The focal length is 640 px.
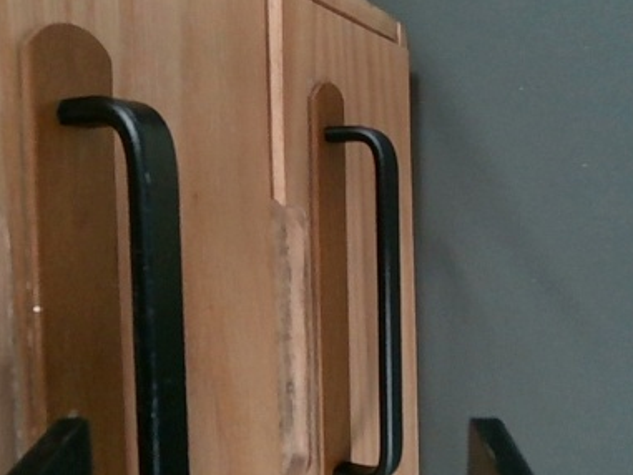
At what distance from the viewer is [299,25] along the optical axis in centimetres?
27.5

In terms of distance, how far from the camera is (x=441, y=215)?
41.6 cm

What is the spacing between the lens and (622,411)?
374mm

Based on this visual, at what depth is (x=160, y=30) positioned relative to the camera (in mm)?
200

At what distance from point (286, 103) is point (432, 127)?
17.2 centimetres

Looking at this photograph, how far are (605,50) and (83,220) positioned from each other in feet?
1.03

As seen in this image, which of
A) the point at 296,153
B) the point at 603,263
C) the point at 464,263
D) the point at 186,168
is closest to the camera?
the point at 186,168

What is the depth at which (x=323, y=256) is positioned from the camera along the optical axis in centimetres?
29.5

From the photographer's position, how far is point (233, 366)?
0.779 feet

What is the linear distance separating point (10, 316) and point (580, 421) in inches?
13.34

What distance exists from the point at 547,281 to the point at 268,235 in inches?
8.08

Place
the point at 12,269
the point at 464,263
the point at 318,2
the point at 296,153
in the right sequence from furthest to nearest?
the point at 464,263 → the point at 318,2 → the point at 296,153 → the point at 12,269

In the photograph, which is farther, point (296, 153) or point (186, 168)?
point (296, 153)

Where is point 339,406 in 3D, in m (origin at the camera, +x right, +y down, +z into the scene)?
(0.011, 0.080, 0.306)

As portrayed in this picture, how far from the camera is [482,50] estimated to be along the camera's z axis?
1.292 ft

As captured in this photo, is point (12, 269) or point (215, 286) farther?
point (215, 286)

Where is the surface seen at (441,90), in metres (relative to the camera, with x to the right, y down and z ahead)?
(0.080, -0.095, 0.409)

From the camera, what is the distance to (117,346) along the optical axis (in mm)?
182

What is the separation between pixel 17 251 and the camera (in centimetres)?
15.6

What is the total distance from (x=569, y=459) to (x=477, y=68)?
0.24 metres

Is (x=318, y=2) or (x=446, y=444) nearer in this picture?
(x=318, y=2)

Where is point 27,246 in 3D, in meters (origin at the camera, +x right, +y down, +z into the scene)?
(-0.072, 0.002, 0.158)

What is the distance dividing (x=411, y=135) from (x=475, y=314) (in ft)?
0.41
